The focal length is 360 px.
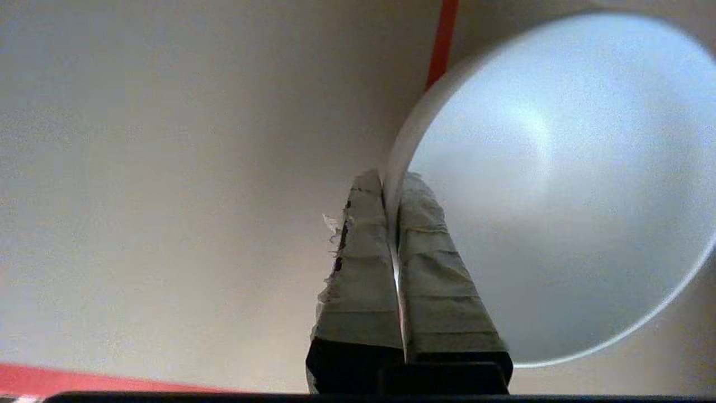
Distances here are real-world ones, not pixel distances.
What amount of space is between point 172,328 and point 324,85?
0.151 m

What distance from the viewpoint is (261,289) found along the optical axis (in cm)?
19.7

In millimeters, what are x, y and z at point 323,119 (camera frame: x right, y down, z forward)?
(-19, -46, 191)

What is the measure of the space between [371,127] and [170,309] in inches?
5.62

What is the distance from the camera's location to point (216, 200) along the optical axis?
0.188m

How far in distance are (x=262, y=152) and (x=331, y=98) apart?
4.5 centimetres

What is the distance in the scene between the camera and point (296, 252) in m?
0.196

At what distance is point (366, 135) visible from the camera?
0.196 metres

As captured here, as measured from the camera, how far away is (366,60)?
19.0cm

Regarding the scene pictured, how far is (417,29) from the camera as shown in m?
0.197

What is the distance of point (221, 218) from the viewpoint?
0.623 feet

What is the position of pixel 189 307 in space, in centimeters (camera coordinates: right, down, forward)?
(-8.9, 5.3, 19.3)

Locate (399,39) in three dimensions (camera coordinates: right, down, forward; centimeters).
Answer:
(2.2, -9.0, 19.4)

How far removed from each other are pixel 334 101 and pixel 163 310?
141 millimetres

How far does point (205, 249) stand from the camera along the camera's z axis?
0.190 meters

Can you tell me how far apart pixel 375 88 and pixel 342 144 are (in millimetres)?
35

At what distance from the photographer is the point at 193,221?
0.187 metres

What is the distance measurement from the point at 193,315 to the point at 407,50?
0.182 meters
